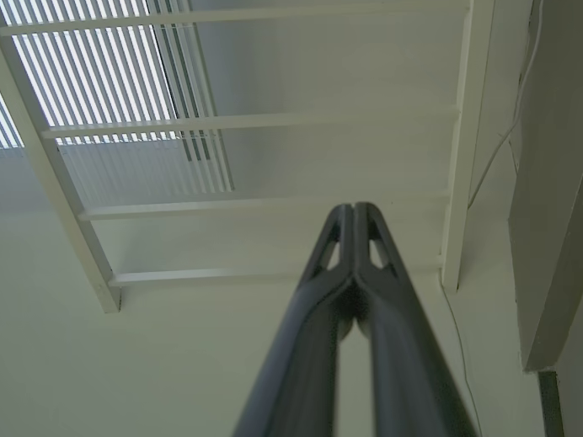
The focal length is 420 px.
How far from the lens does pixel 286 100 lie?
98.6 cm

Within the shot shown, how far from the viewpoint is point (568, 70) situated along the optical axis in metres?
0.65

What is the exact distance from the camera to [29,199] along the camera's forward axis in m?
1.24

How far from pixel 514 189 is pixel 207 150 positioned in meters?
0.75

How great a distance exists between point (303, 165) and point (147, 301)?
0.53 metres

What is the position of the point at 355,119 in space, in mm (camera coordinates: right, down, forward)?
(119, -187, 759)

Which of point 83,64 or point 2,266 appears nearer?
point 83,64

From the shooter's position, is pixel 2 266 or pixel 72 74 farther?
pixel 2 266

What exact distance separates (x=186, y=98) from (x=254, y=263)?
1.410 ft

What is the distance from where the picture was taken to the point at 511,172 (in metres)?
0.97

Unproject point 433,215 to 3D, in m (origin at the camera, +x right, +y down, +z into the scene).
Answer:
(0.355, -0.005, 1.008)

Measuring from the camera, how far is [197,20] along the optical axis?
0.69 metres

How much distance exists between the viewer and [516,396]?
94.6cm

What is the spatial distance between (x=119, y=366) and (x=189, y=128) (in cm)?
64.3

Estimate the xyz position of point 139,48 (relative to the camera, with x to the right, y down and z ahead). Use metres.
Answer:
(-0.294, -0.330, 0.808)

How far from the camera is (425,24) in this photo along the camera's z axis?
2.806 feet

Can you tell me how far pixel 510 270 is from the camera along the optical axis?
98.5 cm

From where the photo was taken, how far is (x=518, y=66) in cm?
85.7

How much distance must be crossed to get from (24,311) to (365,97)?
1.03 metres

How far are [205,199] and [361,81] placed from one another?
50.6cm
